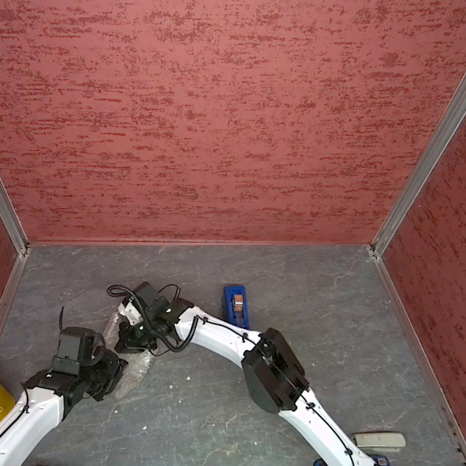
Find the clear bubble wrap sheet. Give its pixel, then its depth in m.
(137, 364), 0.936 m
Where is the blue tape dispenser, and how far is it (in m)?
(236, 307), 1.004 m
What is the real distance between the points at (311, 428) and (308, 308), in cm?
48.5
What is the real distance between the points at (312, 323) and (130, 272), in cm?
56.0
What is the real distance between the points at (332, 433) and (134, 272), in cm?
71.9
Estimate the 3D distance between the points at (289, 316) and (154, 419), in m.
0.470
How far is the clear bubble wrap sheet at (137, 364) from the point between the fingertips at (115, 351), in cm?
7.2
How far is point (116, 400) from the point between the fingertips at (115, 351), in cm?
13.2
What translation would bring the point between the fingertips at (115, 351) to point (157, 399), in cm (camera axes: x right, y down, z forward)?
11.3, 10.5, -6.2
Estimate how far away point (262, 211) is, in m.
1.155
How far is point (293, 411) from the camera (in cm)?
64.7
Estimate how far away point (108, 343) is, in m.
0.967
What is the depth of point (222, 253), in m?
1.220
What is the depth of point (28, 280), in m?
1.151
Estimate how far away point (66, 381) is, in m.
0.627
